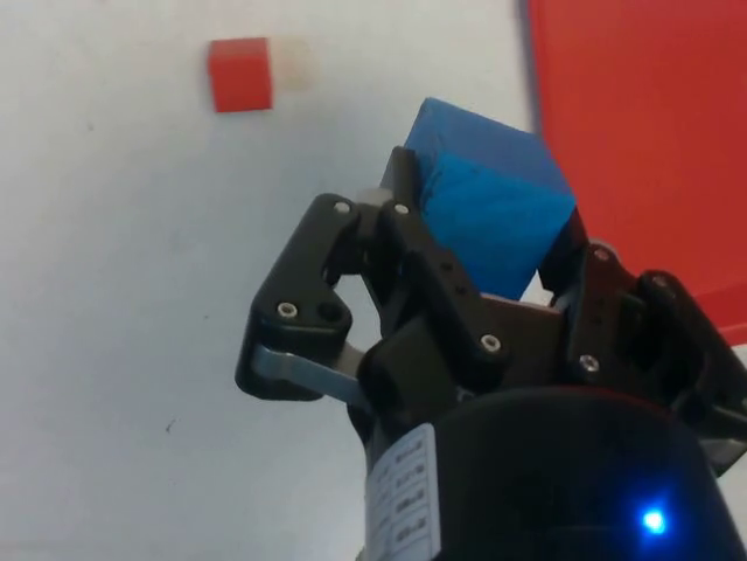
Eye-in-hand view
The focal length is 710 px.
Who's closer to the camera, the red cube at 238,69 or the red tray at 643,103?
the red cube

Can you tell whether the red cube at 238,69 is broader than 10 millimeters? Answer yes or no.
yes

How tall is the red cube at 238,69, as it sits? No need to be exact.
28 millimeters

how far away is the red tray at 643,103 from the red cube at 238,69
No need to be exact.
234 millimeters

